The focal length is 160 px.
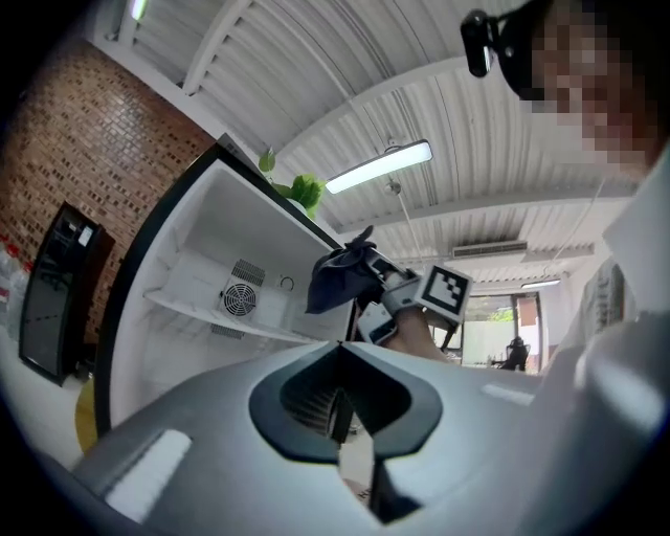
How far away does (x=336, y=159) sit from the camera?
1755 mm

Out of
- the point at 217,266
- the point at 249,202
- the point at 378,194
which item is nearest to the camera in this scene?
the point at 249,202

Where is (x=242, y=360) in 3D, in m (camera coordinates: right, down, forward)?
(-0.244, 0.244, 0.332)

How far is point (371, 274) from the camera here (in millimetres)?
246

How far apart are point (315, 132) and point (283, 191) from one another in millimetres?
1548

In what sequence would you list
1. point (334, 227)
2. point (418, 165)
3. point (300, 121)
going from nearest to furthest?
point (300, 121), point (418, 165), point (334, 227)

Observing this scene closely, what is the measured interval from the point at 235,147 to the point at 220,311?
1.083 feet

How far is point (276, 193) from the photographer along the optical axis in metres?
0.240

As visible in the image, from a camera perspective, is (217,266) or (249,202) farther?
(217,266)

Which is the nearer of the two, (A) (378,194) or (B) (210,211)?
(B) (210,211)

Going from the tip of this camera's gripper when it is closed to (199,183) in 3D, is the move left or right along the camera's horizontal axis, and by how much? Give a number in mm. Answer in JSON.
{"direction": "left", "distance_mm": 182}

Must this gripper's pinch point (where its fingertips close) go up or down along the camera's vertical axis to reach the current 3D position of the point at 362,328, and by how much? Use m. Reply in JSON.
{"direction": "down", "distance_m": 0.040}

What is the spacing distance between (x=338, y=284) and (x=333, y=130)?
189.7cm

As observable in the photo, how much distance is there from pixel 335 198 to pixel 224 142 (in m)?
2.389

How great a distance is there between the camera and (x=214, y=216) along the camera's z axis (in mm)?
276

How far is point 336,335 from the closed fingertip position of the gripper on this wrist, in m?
0.269

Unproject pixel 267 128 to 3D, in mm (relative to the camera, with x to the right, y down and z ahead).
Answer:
(-829, -1608, 1425)

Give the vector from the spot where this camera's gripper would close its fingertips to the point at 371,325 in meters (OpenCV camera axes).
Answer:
(0.040, 0.035, 0.111)

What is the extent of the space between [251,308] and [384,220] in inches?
98.08

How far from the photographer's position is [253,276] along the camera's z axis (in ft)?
1.275

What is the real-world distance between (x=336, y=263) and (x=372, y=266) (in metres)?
0.058

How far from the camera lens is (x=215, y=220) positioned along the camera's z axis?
289mm

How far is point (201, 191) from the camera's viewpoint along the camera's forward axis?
0.165m

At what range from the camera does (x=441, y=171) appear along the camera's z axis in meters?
1.561

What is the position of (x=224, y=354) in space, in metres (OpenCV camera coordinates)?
(-0.272, 0.214, 0.302)

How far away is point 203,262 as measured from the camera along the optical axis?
293 mm

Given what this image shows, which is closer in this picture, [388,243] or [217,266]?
[217,266]
